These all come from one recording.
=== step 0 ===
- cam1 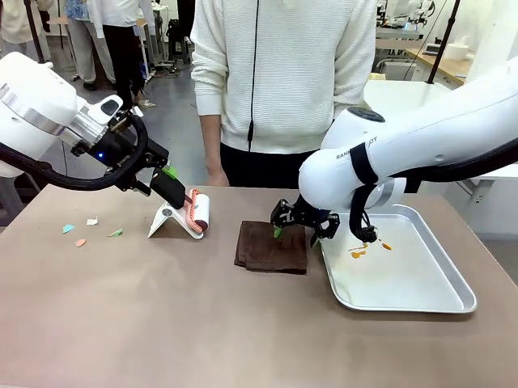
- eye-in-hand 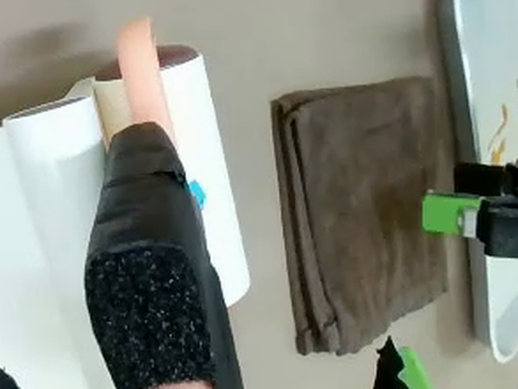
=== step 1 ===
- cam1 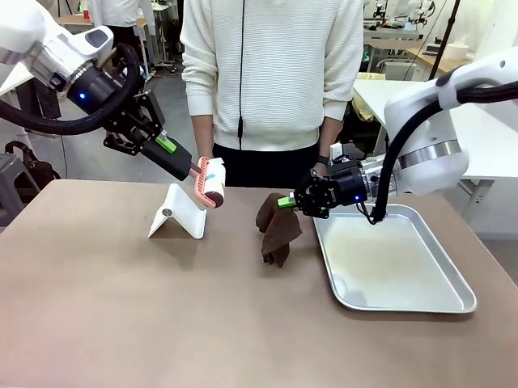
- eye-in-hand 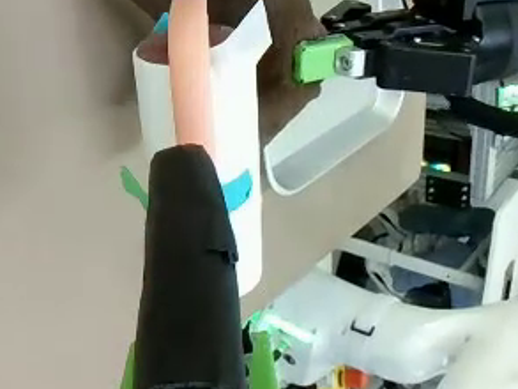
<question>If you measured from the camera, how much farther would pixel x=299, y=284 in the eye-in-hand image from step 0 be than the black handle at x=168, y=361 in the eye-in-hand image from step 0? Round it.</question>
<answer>27 centimeters</answer>
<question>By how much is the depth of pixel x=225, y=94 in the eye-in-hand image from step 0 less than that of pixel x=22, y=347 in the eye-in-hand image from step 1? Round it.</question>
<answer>11 centimeters</answer>
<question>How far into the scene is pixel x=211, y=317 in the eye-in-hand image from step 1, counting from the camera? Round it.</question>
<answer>12 centimeters</answer>
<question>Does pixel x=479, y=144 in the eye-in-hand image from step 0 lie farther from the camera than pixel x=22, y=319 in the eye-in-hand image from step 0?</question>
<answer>yes</answer>
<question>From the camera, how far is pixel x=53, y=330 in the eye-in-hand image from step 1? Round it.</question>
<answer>46 centimeters</answer>
